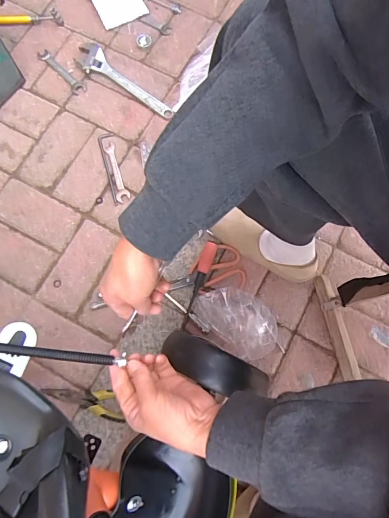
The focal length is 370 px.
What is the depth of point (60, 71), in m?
0.873
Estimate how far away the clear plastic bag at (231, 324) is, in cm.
71.5
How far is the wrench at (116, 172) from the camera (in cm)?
81.6
